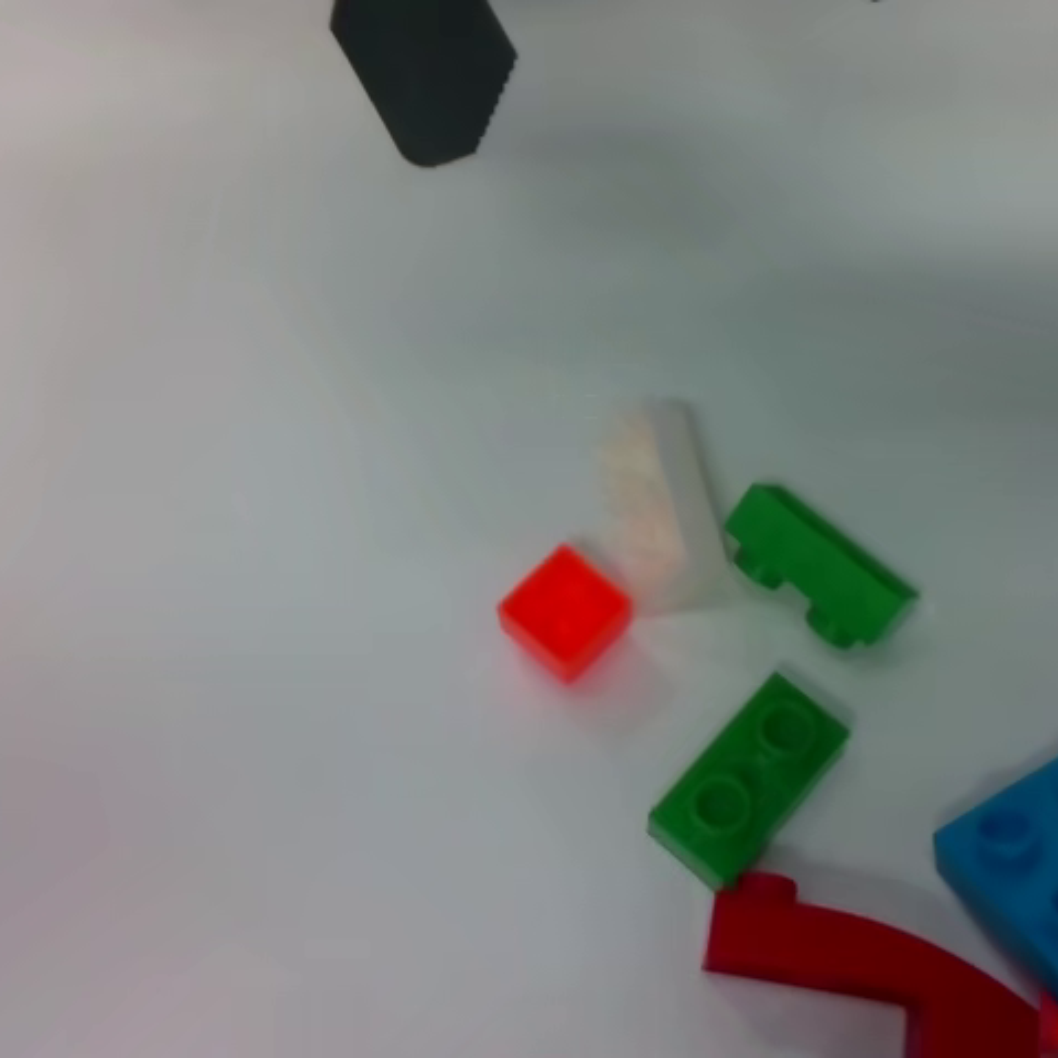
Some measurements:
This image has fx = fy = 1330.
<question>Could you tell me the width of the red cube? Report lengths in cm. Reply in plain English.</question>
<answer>Around 1.8 cm, I'd say.</answer>
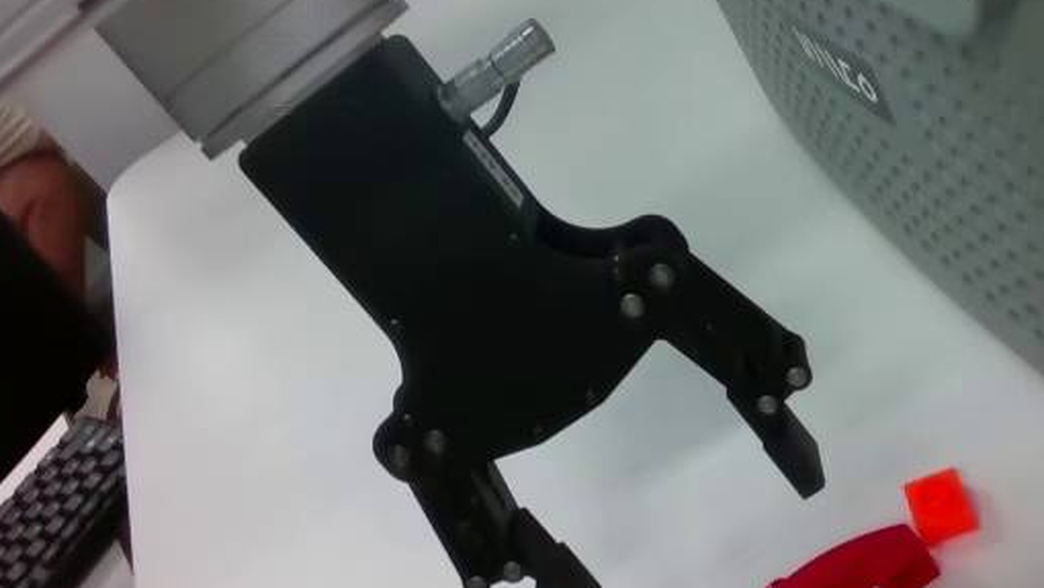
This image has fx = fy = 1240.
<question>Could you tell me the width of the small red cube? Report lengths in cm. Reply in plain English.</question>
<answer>Around 1.7 cm, I'd say.</answer>
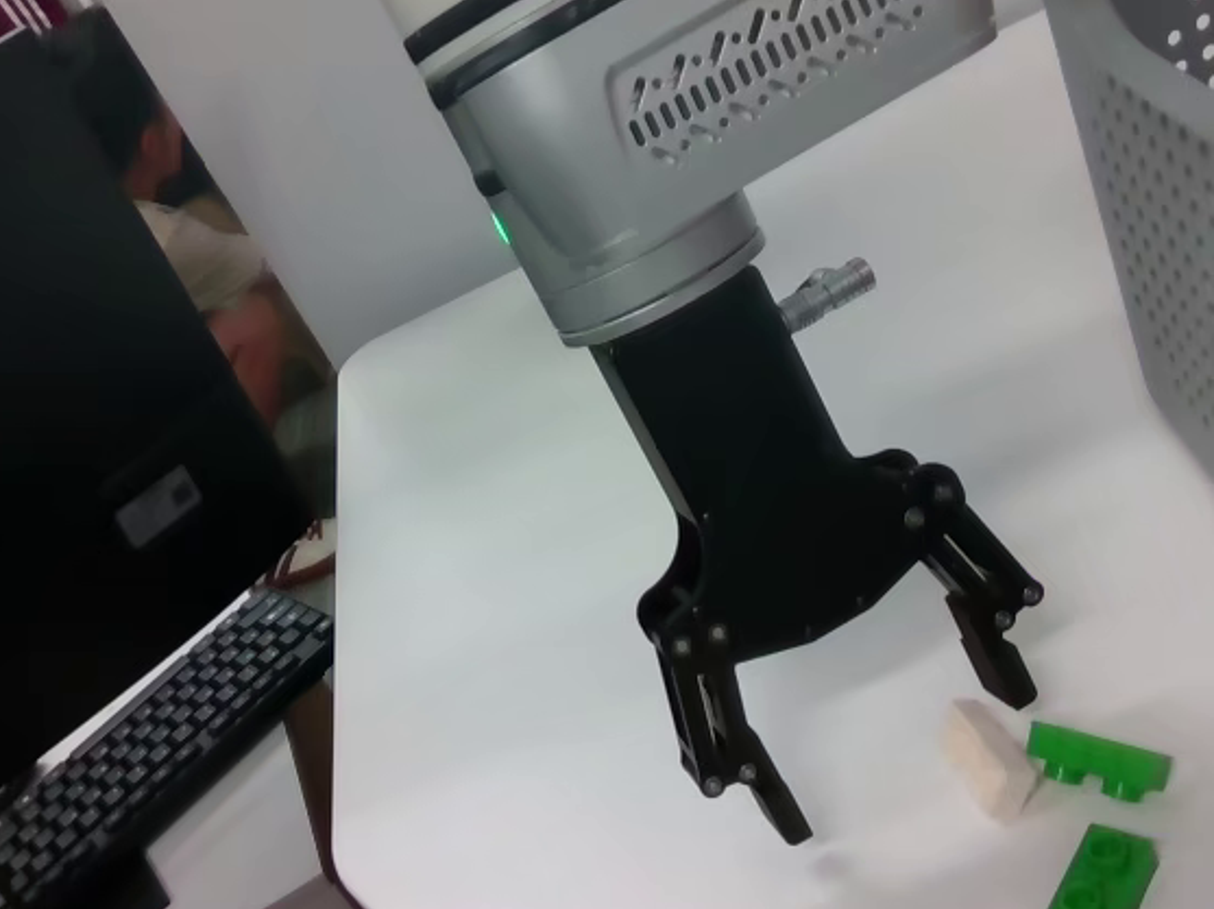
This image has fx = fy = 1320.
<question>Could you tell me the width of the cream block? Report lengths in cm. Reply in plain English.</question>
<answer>Around 1.9 cm, I'd say.</answer>
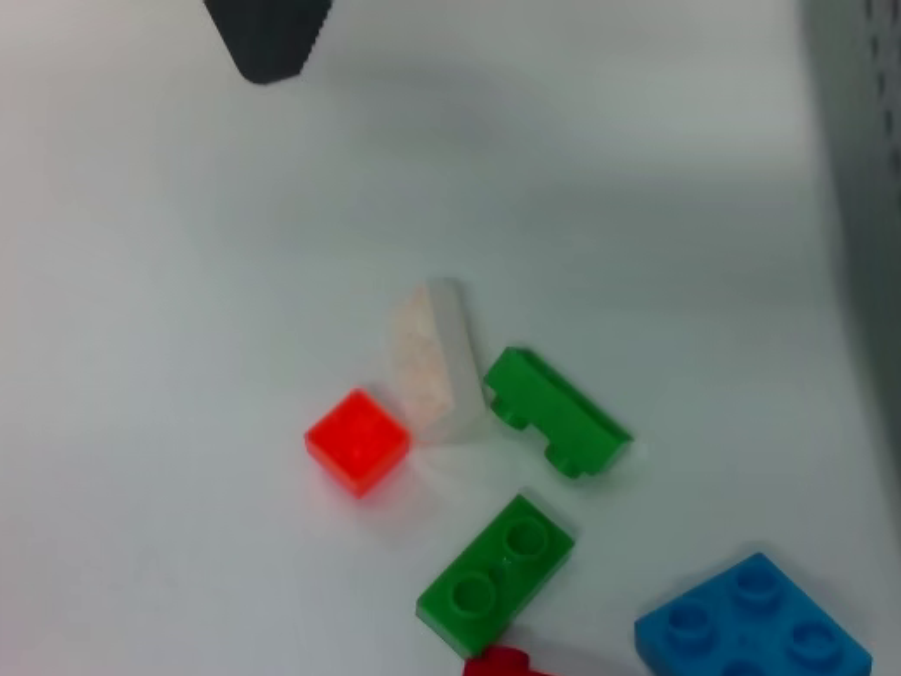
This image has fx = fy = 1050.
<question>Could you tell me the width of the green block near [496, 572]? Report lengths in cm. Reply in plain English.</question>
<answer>Around 1.6 cm, I'd say.</answer>
